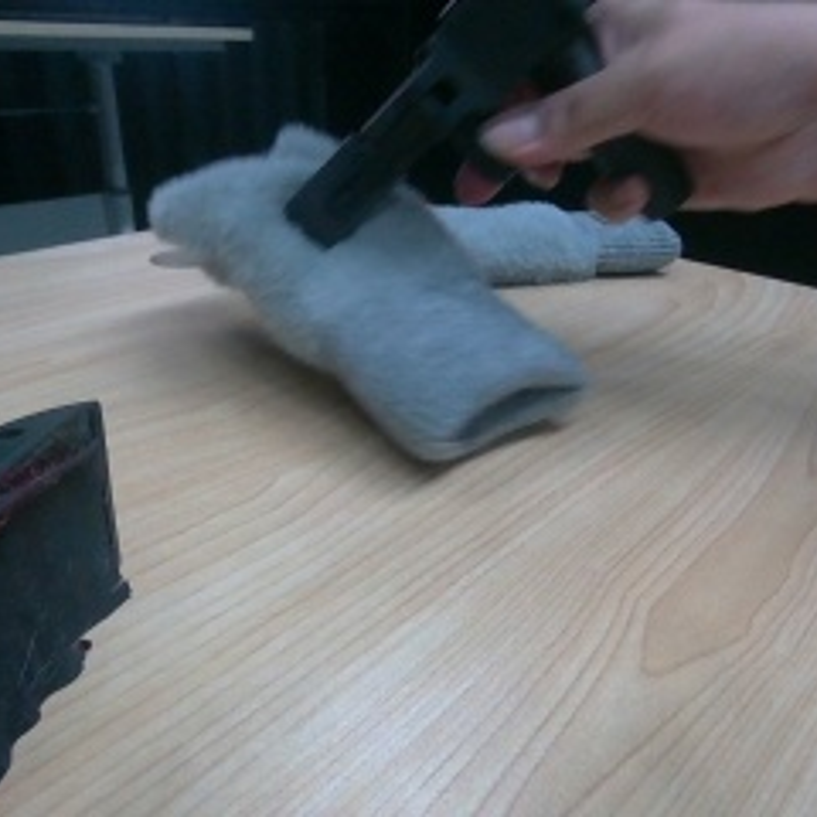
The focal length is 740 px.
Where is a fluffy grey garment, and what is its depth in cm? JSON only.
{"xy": [382, 308], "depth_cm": 26.3}
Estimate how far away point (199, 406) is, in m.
0.30
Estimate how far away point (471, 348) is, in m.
0.26
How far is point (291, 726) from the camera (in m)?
0.16
